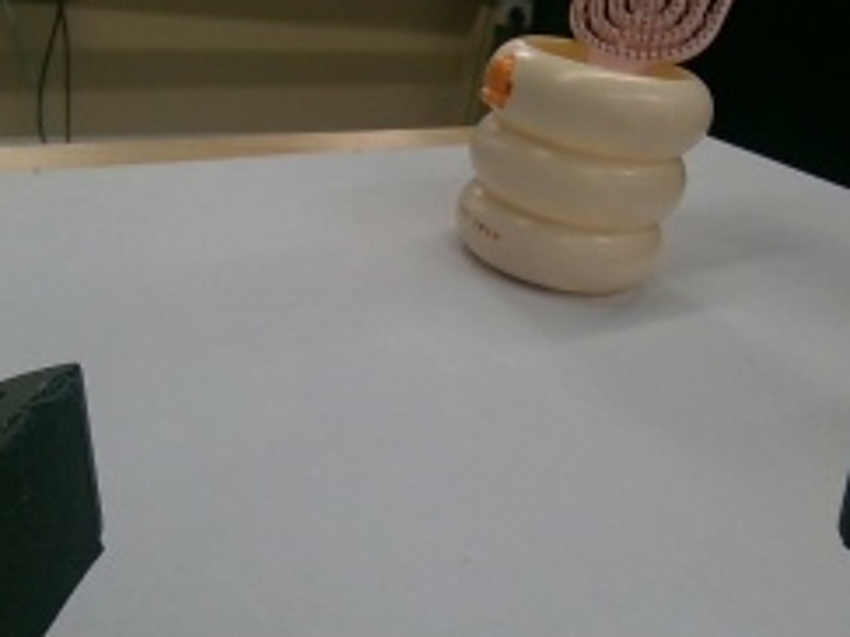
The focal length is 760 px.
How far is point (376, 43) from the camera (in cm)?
166.5
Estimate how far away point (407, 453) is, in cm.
24.3
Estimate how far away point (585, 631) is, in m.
0.193
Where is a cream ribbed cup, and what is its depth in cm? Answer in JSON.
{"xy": [585, 176], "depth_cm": 32.6}
